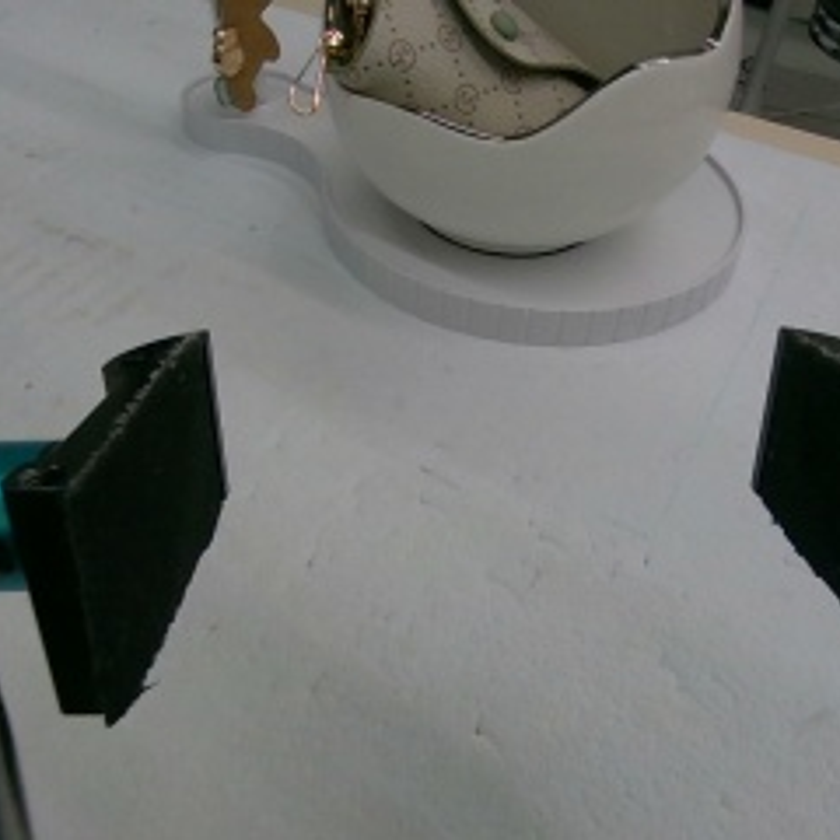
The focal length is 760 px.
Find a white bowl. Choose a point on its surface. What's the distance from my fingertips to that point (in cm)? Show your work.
Where the fingertips would meet: pixel (489, 463), depth ≈ 11.2 cm
White bowl: pixel (530, 194), depth ≈ 22.5 cm
Ahead = object depth - fingertip depth = 22.5 - 11.2 = 11.3 cm
Right of the fingertips ≈ 2.1 cm
Down from the fingertips ≈ -7.3 cm
Distance = √(ahead² + right² + down²) = √(11.3² + 2.1² + (-7.3)²) = 13.6 cm
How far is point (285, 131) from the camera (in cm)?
32.7
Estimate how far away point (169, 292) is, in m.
0.267
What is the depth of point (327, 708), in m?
0.168
